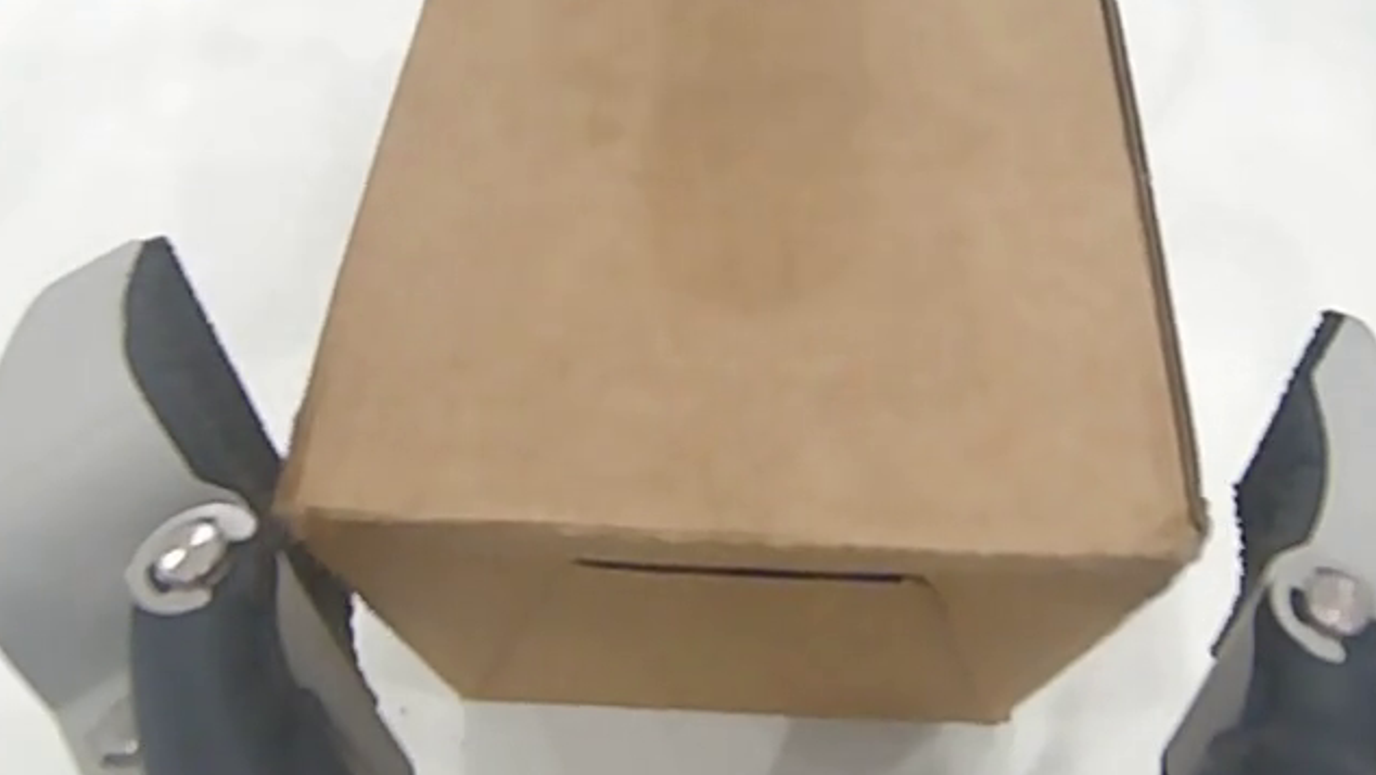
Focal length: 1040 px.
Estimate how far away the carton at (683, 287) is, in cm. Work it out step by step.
True size ≈ 8.3 cm
Endpoints: (340, 270), (1173, 313)
Size in pixels = sqrt((1173 - 340)^2 + (313 - 270)^2) = 834 px
Distance from the camera = focal length * true size / size in pixels = 1040 * 8.3 / 834 = 10.4 cm
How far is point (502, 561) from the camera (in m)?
0.096
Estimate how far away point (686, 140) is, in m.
0.109
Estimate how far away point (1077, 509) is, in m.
0.091
